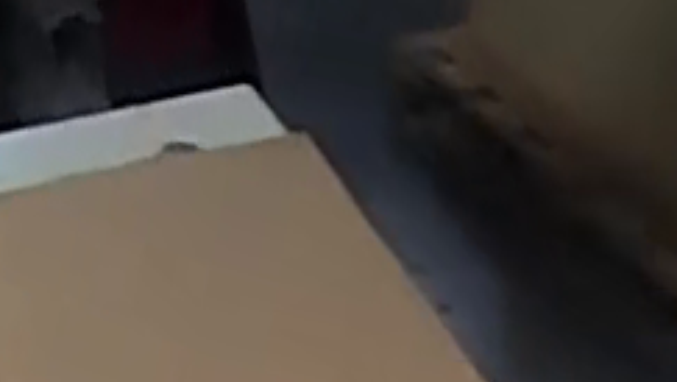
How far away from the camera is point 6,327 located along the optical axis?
3.097 ft

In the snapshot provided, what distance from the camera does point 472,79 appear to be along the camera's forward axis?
2.341 meters

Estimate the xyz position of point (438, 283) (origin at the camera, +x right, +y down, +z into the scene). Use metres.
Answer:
(0.134, 0.124, 2.127)

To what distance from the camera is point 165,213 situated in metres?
0.889

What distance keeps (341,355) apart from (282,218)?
0.346 ft

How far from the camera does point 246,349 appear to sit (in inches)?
36.53

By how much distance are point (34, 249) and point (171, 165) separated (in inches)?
3.95

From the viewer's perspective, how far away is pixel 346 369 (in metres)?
0.927

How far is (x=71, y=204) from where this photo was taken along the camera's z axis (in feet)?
2.933

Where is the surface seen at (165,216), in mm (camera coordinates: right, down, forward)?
(-99, 15, 890)

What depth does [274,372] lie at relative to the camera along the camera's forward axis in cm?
93.9

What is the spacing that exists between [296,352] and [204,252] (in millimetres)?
87

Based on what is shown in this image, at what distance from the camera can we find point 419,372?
2.949 feet

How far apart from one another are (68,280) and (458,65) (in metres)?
1.447

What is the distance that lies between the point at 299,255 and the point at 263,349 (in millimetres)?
81

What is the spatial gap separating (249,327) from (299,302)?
0.120 feet

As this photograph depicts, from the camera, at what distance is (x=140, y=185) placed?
2.894 feet

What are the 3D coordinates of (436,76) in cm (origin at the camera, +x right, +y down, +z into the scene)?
(14.6, -17.2, 237.2)
